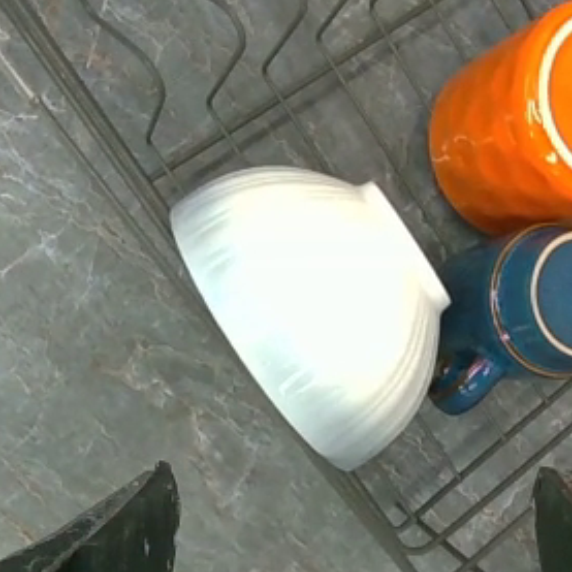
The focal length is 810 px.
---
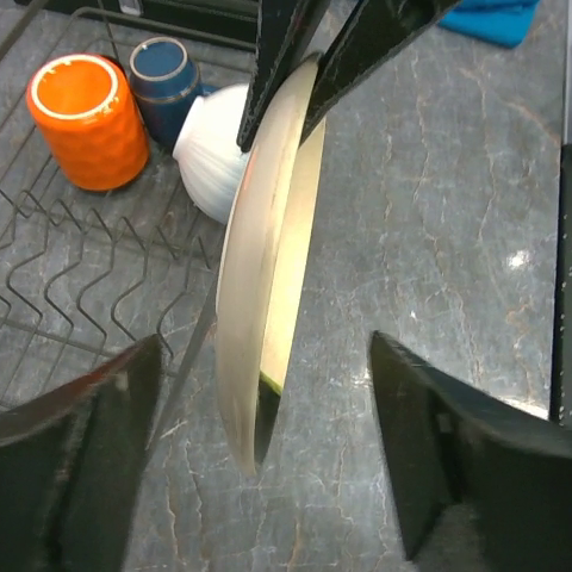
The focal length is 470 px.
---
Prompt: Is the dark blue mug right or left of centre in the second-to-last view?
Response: right

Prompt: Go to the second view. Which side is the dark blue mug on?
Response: left

